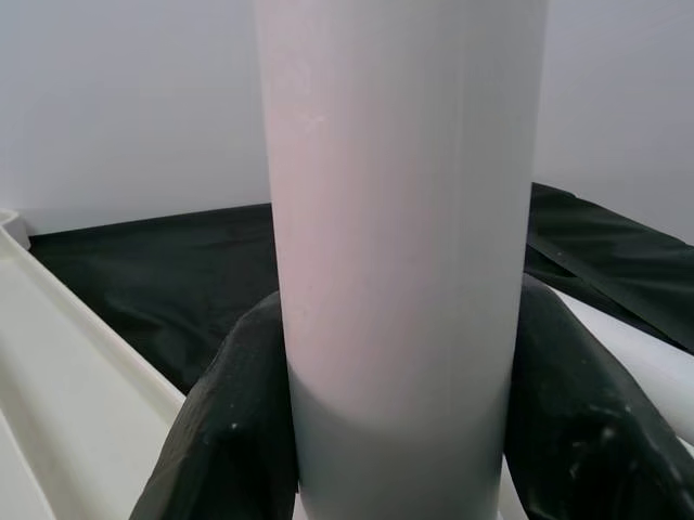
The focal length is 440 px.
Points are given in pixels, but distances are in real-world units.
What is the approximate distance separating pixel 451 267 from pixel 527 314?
2.1cm

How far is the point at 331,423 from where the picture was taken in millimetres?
61

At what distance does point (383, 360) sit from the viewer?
0.056 meters

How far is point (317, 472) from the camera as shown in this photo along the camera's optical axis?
66mm

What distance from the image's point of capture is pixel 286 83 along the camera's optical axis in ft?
0.183

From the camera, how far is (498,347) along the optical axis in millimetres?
60

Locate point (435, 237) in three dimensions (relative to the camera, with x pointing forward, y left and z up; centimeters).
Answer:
(5.3, -1.1, 0.2)

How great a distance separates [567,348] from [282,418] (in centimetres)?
4.1

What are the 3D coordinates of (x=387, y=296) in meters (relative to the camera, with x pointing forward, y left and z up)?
(0.054, -0.005, -0.005)

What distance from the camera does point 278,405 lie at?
0.203 feet

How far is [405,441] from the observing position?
5.9 cm

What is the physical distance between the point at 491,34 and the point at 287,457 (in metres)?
0.063

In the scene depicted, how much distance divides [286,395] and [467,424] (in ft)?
0.086

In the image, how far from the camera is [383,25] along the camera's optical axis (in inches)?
1.96

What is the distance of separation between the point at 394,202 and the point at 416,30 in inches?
0.76

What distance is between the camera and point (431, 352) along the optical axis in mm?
56

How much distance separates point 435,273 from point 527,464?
31 mm

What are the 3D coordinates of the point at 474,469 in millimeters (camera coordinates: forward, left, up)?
(64, -18, -32)
